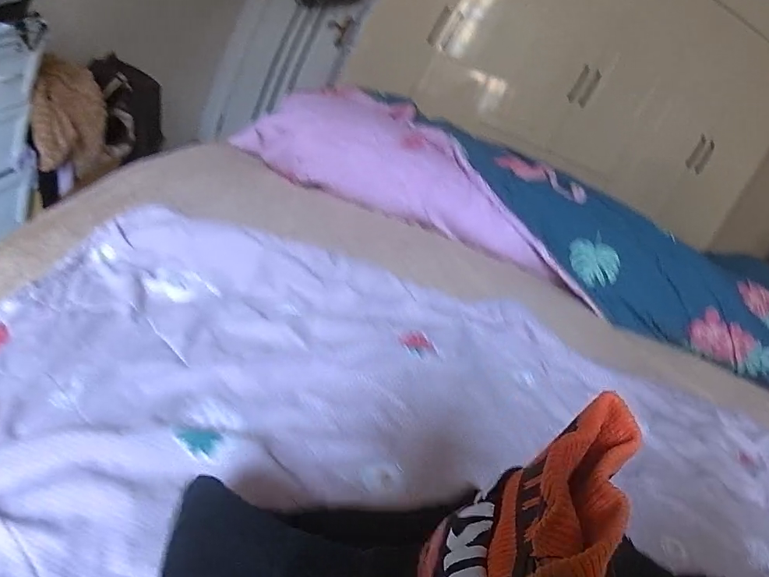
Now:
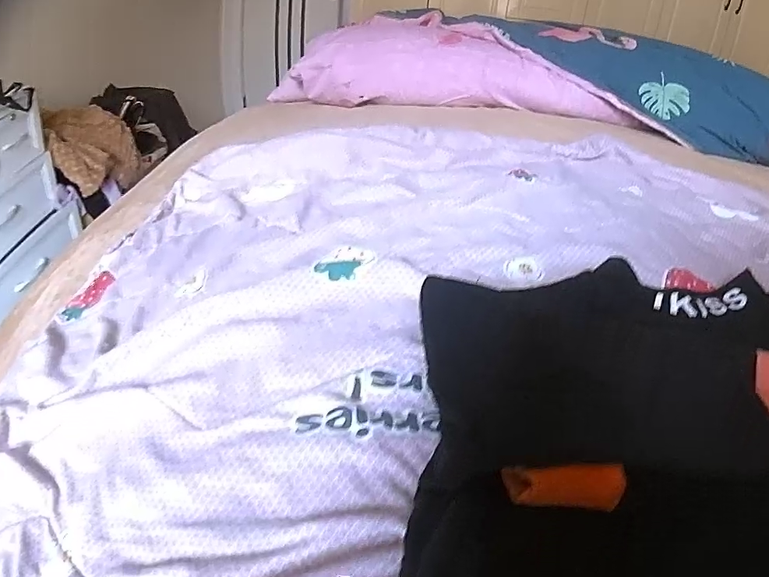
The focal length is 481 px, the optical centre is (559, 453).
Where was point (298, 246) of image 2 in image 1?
[175, 381]
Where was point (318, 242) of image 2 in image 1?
[194, 383]
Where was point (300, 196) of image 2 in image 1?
[197, 309]
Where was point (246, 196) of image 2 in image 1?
[151, 284]
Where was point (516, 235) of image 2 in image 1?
[387, 428]
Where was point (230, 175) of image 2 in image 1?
[147, 245]
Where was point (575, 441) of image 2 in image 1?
out of view
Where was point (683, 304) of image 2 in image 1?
hidden
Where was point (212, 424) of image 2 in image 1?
out of view
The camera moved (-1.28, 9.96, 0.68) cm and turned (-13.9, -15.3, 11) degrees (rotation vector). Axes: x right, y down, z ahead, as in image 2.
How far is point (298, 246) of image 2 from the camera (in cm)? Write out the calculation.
Match in image 1: (175, 381)
Lens distortion: too large to triangulate
Estimated depth ≈ 35.3 cm
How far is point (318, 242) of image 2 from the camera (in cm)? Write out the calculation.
Match in image 1: (194, 383)
Lens distortion: too large to triangulate
Estimated depth ≈ 36.0 cm
